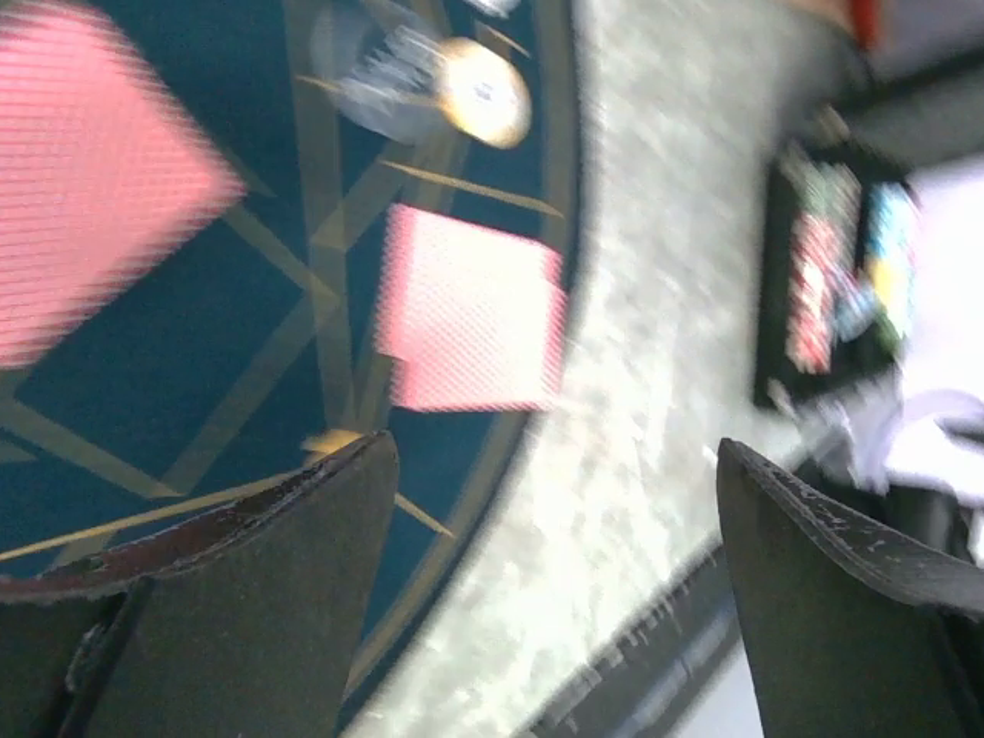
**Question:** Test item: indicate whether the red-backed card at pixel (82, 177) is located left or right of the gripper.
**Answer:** left

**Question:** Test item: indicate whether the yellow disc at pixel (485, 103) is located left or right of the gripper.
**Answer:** left

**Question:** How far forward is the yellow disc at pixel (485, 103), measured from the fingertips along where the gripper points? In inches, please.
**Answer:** 7.9 inches

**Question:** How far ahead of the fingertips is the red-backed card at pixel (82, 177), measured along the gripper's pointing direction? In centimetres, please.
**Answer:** 8.3 centimetres

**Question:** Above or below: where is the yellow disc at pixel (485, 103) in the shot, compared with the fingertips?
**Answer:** above

